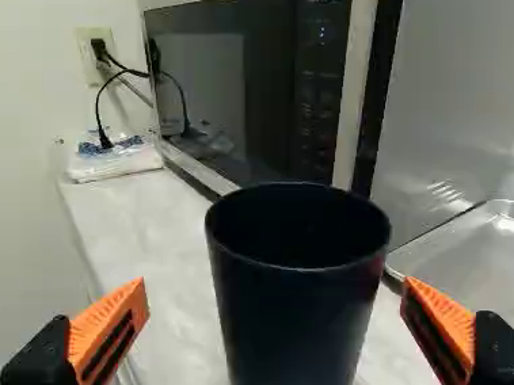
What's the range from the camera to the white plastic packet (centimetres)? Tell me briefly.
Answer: Depth: 62.9 cm.
